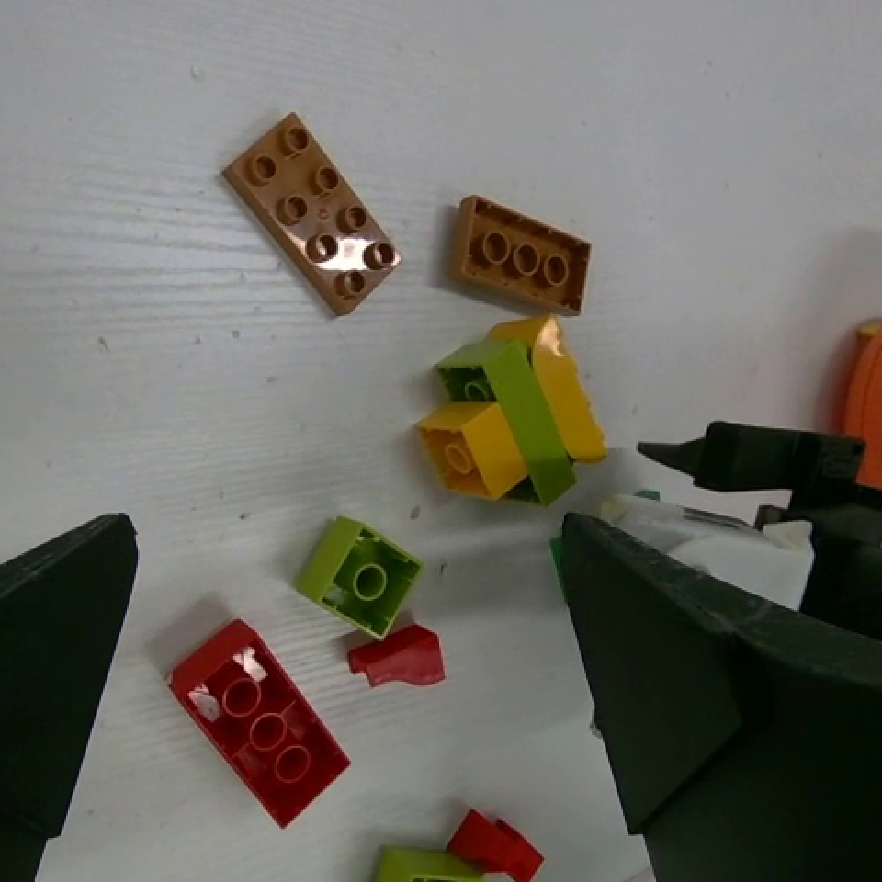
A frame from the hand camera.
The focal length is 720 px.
do the fingertips undershoot the lime brick located at (359, 576) when the gripper goes 0.089 m forward? Write 1 for yes and 0 for no.
0
which way from the red brick located at (260, 721) are the jaws in the image, right or left?
right
Which side of the jaws is the brown brick located at (520, 254) on in the picture, left or right?
right
Horizontal direction for moving the lime brick located at (359, 576) to the brown brick located at (520, 254)? (left/right)
right
